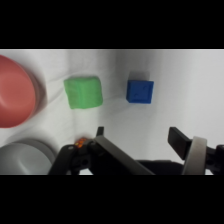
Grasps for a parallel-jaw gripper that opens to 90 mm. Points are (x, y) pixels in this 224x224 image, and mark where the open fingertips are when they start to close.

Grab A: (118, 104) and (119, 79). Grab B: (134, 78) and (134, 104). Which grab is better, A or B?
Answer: B

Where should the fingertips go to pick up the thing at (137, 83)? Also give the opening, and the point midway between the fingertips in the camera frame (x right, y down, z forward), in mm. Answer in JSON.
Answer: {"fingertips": [[135, 77], [143, 105]], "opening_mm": 79, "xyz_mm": [71, -57, 318]}

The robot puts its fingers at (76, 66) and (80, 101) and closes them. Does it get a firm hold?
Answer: No

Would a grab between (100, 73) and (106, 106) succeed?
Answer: No

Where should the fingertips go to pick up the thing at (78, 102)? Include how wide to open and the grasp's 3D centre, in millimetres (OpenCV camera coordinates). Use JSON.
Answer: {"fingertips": [[79, 76], [87, 109]], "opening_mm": 90, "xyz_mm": [-79, -55, 329]}

